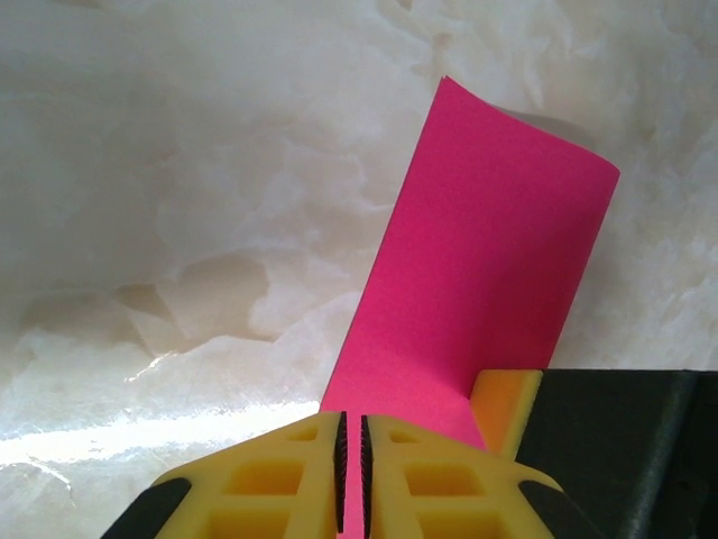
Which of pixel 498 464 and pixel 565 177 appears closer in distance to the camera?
pixel 498 464

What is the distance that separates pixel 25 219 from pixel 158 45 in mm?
51

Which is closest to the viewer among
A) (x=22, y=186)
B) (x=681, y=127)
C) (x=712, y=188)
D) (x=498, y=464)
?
(x=498, y=464)

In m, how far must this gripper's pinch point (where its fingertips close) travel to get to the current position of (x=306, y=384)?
0.055

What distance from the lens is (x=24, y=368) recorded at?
0.345 ft

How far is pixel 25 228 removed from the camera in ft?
0.326

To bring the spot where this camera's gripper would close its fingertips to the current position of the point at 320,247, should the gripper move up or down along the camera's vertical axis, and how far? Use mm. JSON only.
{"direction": "up", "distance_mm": 42}

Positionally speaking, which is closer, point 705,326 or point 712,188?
point 712,188

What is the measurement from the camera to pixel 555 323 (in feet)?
0.680

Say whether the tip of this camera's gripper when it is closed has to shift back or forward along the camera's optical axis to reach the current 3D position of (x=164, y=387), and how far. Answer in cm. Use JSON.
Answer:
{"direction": "forward", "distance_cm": 2.9}

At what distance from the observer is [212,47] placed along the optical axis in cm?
11.1

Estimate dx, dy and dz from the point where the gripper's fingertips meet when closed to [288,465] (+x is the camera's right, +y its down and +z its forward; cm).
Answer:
(-1.1, -0.4, -2.3)

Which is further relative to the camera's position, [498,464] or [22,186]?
[22,186]

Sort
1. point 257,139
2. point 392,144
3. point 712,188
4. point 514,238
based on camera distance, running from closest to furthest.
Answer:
point 257,139
point 392,144
point 514,238
point 712,188

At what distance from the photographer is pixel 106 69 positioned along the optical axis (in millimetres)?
101

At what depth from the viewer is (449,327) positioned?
0.173 m

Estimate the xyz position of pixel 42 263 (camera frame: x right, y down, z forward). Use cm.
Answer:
(-7.3, -0.2, 10.2)

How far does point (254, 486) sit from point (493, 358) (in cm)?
14.0

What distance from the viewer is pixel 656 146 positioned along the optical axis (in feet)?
0.718

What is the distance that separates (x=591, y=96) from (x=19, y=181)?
205 millimetres

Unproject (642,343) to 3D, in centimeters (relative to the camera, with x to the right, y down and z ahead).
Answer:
(16.9, 4.0, 25.4)

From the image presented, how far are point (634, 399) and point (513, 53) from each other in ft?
0.404

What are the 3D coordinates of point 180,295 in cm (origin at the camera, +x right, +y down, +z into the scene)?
(-4.7, 0.6, 12.0)

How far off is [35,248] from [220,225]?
0.043 m

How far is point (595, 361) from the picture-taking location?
23.2 cm

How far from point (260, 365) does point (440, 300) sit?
7.1 centimetres

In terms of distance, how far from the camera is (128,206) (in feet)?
0.358
